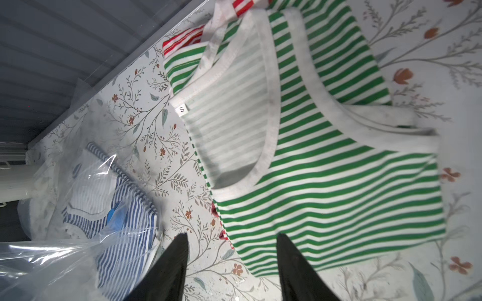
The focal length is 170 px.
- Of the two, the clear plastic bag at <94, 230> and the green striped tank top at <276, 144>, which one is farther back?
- The clear plastic bag.
